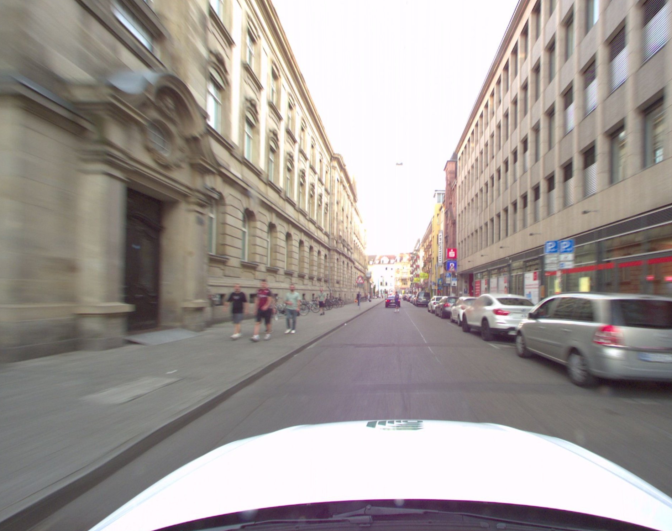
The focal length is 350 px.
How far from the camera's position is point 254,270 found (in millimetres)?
19670

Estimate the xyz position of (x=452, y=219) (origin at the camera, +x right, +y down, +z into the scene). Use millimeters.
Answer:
(15515, -5965, 43967)

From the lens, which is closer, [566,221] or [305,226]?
[566,221]

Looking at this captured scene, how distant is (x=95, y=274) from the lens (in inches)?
335

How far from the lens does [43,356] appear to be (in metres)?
7.53

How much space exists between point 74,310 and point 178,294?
3.36 metres

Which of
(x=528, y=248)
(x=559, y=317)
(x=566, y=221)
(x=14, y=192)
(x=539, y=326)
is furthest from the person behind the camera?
(x=528, y=248)

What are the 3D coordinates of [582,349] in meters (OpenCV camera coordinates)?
(4.04, 1.35, 5.01)

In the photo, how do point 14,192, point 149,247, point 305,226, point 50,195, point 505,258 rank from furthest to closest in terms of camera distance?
point 305,226 → point 505,258 → point 149,247 → point 50,195 → point 14,192

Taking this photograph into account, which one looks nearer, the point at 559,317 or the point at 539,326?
the point at 559,317

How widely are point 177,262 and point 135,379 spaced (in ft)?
19.0

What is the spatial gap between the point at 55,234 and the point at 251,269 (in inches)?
437

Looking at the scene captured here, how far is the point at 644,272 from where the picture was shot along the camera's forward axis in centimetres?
1157

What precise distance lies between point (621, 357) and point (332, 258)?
3624cm

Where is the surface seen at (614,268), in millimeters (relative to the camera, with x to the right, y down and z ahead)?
(9932, 96, 10881)

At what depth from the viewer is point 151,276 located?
11.4 meters

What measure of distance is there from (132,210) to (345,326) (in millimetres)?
10142

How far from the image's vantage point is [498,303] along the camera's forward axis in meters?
10.5

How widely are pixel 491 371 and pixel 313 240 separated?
26.9m

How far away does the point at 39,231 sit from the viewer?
25.3 ft

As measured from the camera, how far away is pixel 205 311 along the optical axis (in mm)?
13095

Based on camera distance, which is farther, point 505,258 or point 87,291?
point 505,258

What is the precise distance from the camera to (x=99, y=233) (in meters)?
8.57
